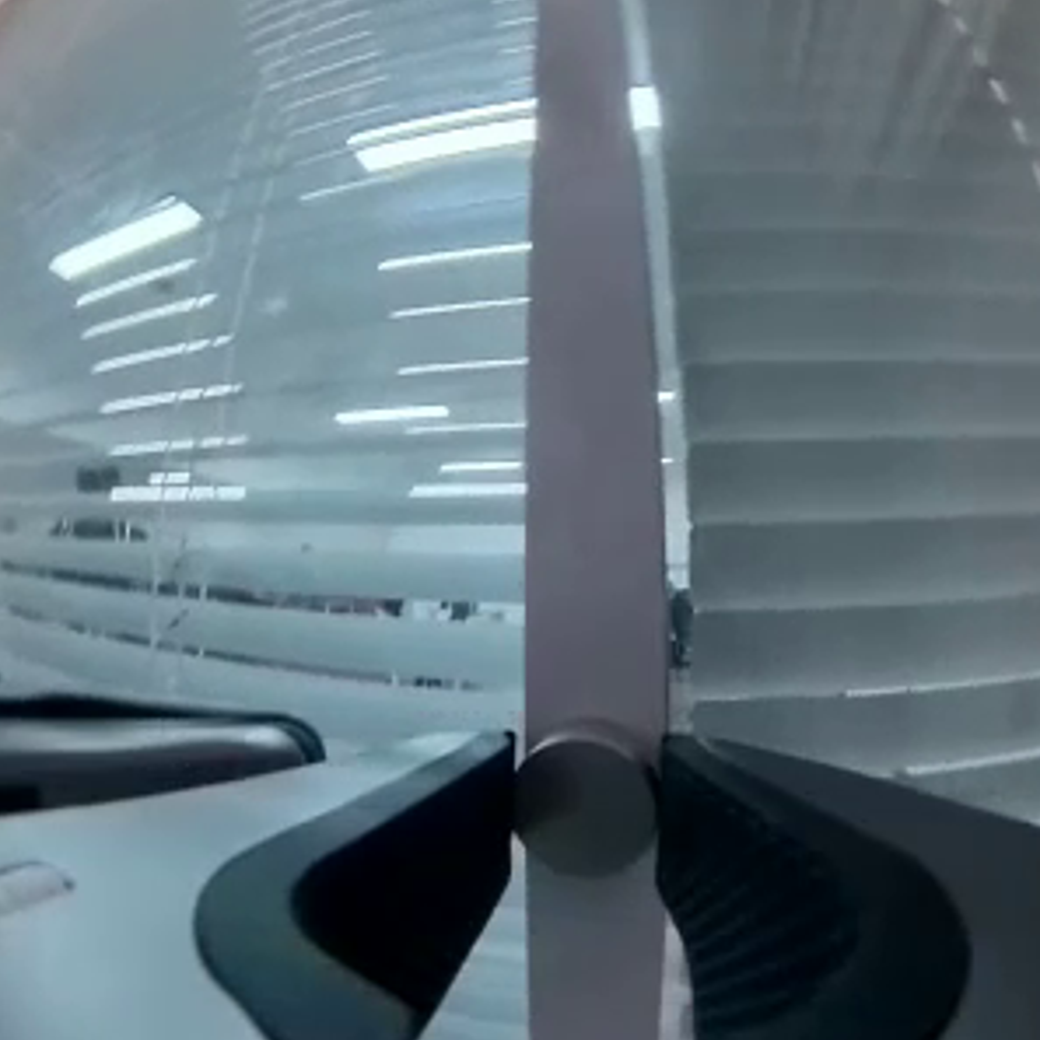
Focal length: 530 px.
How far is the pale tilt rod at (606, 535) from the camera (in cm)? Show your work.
True size ≈ 3.3 cm
Endpoints: (525, 534), (662, 537)
Size in pixels = √((662 − 525)² + (537 − 534)²) = 137 px
Distance = focal length × true size ÷ size in pixels = 530 × 3.3 ÷ 137 = 12.8 cm
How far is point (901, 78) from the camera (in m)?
0.158
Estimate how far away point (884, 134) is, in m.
0.155
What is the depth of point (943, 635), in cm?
12.5
